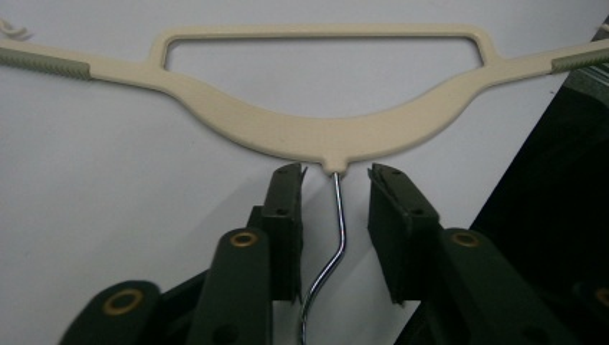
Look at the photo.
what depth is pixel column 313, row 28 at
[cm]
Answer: 14.7cm
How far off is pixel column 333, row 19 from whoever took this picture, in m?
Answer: 0.152m
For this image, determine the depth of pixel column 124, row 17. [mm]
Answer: 150mm
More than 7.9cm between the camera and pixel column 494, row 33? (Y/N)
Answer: Y
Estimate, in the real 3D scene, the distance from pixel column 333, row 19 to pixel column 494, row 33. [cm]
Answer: 7.9cm
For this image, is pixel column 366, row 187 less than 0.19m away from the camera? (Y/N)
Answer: Y
